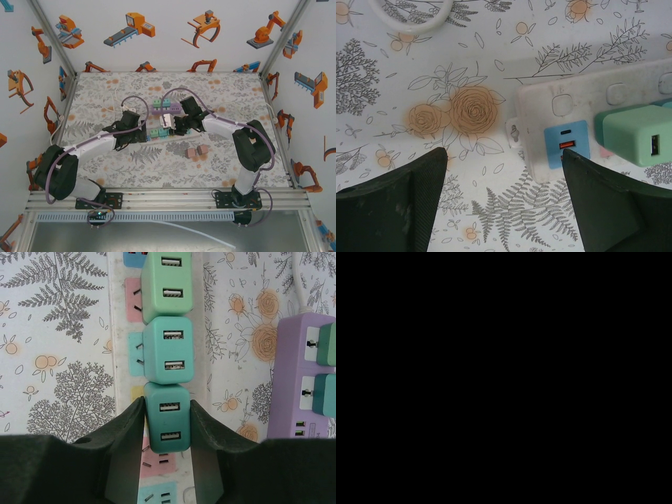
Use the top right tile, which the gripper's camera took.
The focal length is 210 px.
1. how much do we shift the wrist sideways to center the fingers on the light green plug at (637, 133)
Right by 7.4cm
